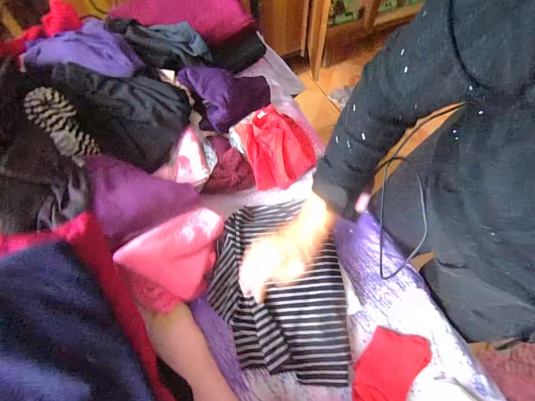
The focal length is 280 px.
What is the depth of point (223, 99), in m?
0.67
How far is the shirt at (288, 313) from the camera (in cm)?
54.1
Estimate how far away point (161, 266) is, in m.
0.48
